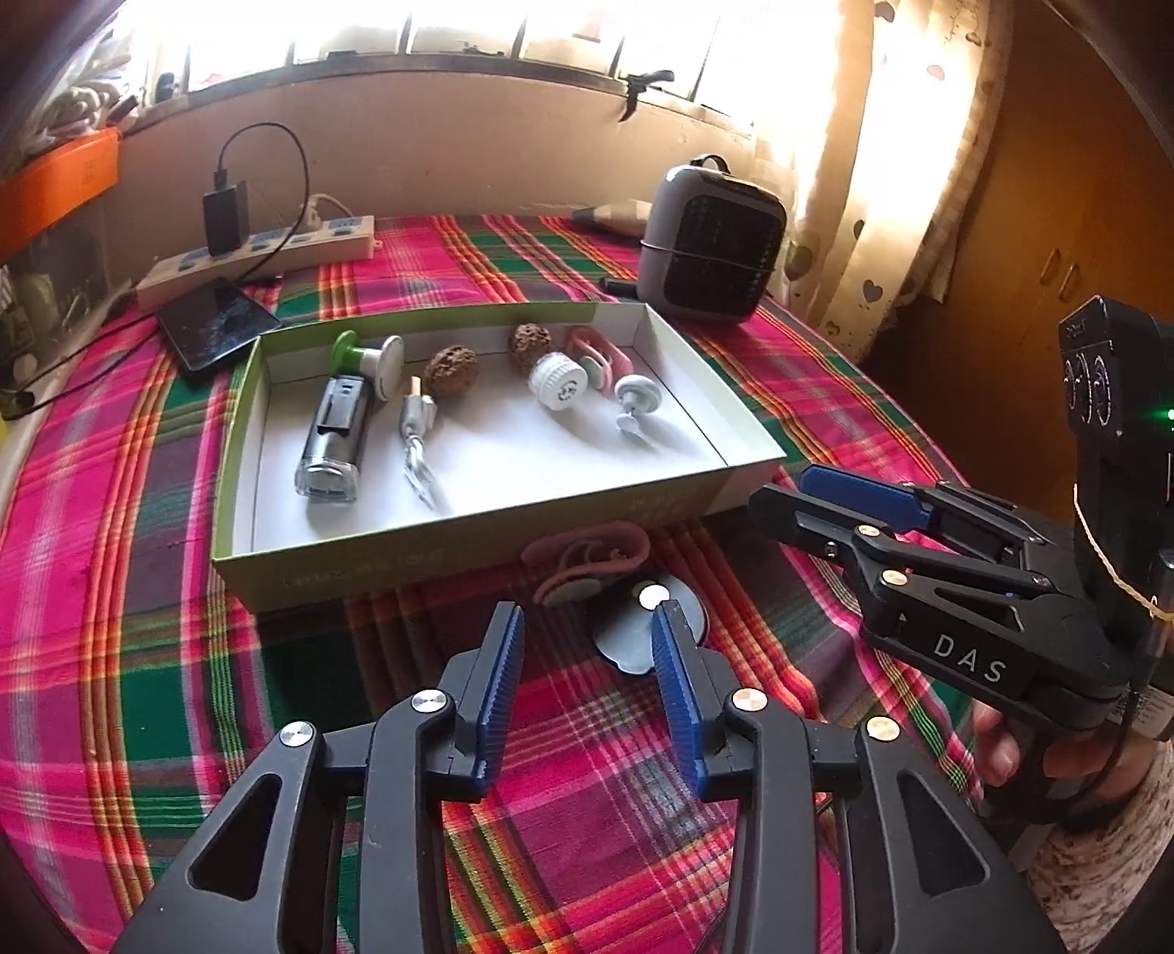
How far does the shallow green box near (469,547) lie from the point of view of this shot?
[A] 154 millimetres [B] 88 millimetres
[A]
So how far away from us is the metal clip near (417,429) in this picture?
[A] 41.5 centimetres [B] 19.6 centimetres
[B]
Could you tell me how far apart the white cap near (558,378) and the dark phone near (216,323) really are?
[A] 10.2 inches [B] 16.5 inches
[A]
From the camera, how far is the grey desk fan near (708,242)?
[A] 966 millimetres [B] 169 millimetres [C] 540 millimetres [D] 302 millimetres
[D]
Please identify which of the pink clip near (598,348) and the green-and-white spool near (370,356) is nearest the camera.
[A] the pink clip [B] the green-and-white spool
[B]
